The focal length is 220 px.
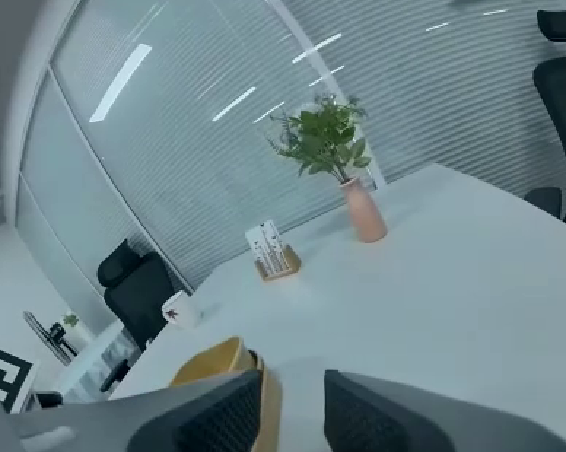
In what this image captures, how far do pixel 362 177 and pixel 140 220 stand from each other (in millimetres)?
1082

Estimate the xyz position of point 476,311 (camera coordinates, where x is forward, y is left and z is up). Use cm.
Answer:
(16.8, -19.8, -8.0)

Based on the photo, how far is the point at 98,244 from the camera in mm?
1265

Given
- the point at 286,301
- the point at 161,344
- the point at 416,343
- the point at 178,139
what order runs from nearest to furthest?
the point at 416,343
the point at 286,301
the point at 161,344
the point at 178,139

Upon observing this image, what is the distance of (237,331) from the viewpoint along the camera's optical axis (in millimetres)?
399

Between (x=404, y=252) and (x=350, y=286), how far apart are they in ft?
0.349

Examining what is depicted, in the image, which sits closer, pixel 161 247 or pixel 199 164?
pixel 199 164

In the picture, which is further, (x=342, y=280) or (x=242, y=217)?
(x=242, y=217)

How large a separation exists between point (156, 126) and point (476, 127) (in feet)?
3.895

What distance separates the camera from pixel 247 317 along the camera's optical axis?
0.430m

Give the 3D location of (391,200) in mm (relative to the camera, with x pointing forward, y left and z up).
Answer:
(561, -290, 75)

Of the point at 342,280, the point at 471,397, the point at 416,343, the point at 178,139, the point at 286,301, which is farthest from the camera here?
the point at 178,139

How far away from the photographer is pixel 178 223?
1013 millimetres

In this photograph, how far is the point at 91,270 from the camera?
1434 millimetres

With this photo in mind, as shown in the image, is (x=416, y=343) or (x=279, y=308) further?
(x=279, y=308)

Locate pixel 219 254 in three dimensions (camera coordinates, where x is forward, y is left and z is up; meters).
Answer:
(1.024, 0.302, -0.131)

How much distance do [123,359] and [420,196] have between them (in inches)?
63.89

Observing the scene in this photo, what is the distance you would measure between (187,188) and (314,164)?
671mm

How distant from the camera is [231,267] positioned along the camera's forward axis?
2.850 ft

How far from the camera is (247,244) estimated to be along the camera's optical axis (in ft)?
3.155

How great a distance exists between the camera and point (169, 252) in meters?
1.106

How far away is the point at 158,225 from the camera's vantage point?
3.449ft

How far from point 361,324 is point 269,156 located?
0.677 meters
